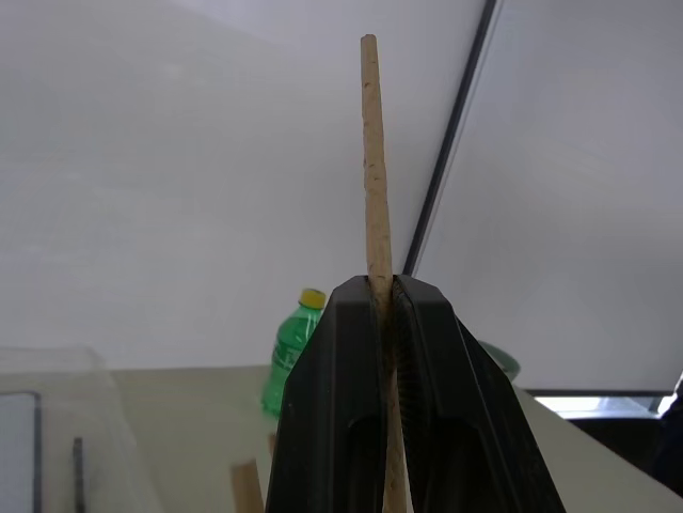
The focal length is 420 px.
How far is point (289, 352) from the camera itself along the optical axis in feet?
1.64

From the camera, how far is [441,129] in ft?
2.60

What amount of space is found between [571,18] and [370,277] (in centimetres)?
92.2

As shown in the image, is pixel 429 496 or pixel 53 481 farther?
pixel 53 481

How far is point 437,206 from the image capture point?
2.729 ft

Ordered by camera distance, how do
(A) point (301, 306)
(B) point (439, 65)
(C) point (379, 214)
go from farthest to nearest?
(B) point (439, 65) > (A) point (301, 306) > (C) point (379, 214)

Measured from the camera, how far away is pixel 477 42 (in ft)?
2.49

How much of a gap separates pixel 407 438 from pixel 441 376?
0.01 m

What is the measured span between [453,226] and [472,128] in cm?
19.0

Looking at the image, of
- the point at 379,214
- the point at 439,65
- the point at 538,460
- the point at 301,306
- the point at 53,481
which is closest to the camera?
the point at 538,460

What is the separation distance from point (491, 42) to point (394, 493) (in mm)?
848

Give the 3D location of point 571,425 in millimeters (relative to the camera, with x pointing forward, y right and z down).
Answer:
(743, 411, 294)

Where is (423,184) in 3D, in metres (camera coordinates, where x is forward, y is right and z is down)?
(0.817, 0.161, -0.146)

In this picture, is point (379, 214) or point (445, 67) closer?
point (379, 214)

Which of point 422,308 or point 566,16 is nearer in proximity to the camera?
point 422,308

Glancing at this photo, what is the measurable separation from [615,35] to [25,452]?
3.606ft

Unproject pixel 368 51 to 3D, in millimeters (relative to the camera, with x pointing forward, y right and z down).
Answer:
(116, 8, -58)

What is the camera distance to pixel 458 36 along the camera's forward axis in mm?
747

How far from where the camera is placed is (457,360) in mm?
65

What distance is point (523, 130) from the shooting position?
0.82 meters

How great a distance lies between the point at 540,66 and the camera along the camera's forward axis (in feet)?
2.58

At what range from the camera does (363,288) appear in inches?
3.25

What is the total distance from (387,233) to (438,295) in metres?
0.02
